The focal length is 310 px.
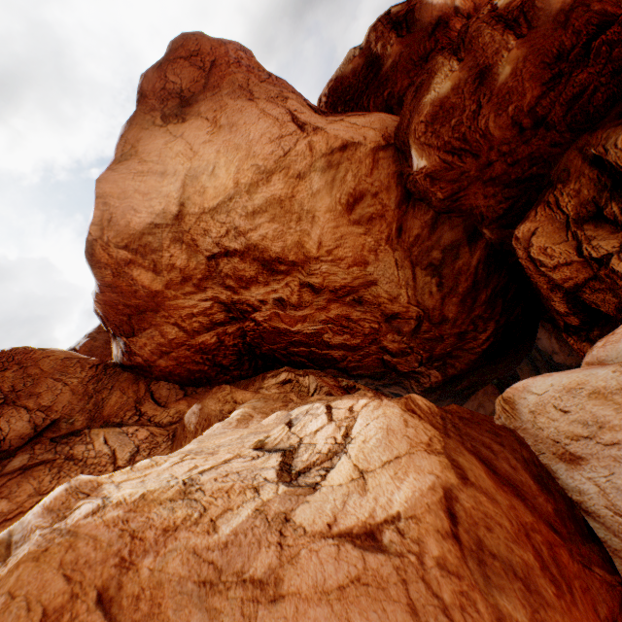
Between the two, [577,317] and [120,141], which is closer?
[577,317]

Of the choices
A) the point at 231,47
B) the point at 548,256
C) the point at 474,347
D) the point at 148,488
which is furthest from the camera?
the point at 231,47

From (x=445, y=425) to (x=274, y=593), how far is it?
4.79m

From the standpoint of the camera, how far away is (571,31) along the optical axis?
31.9 ft

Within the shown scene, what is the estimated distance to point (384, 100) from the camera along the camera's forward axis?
25844 mm

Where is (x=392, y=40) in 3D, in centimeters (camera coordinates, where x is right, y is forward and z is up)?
(645, 2472, 2151)

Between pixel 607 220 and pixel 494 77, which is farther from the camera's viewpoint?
pixel 494 77

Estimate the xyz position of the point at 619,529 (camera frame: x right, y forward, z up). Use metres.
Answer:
(5.30, 5.34, -3.75)

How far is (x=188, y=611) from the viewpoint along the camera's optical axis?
3.80 meters

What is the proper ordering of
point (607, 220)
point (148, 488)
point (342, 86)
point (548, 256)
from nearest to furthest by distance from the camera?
1. point (148, 488)
2. point (607, 220)
3. point (548, 256)
4. point (342, 86)

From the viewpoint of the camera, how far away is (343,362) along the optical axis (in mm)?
18281

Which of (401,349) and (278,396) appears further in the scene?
(401,349)

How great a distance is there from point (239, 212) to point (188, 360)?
10.2m

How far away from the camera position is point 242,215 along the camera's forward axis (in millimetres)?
13383

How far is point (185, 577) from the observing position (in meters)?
4.07

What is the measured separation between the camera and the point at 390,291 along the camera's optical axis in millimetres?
14719

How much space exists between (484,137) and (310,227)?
24.6ft

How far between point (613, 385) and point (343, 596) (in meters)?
5.68

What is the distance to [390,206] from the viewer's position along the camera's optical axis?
14.4 metres

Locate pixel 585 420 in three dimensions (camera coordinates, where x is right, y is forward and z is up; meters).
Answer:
(5.03, 5.70, -2.00)

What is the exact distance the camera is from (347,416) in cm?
695

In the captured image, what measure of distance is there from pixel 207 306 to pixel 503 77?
51.7ft

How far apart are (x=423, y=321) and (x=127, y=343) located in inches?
653
